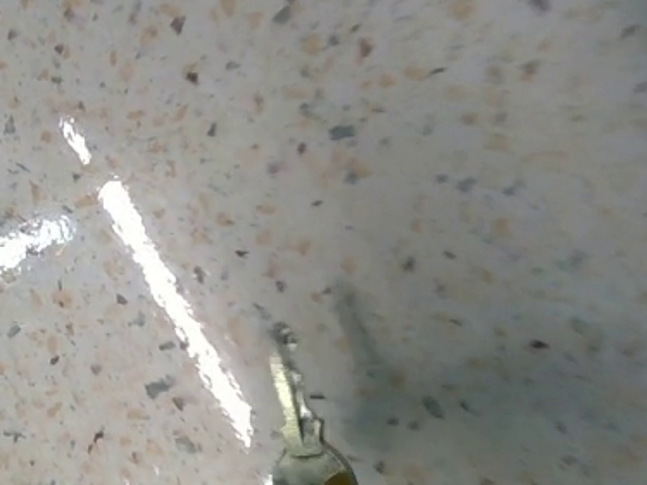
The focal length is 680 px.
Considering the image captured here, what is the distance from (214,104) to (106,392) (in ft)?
0.176

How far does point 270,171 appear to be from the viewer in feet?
0.360

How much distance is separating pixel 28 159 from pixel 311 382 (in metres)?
0.060

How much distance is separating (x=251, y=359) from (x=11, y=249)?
4.6 cm

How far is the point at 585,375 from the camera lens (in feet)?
0.355

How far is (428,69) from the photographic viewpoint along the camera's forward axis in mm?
105

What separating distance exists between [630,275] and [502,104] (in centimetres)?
3.4

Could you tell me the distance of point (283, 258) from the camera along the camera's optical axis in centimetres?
11.1

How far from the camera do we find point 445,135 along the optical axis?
10.6 cm

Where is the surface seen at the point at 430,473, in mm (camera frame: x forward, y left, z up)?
(113, -18, -40)

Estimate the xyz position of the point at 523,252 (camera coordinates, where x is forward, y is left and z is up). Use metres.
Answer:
(0.107, -0.032, -0.002)

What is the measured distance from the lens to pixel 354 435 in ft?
0.374

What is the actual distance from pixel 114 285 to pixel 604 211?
0.265 ft

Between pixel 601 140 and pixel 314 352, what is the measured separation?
0.185 ft

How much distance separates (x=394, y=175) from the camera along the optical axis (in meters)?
0.108

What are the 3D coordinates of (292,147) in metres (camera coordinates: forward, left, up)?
(0.109, 0.005, 0.015)

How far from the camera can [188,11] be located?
0.355ft

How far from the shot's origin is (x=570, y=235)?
0.106 meters
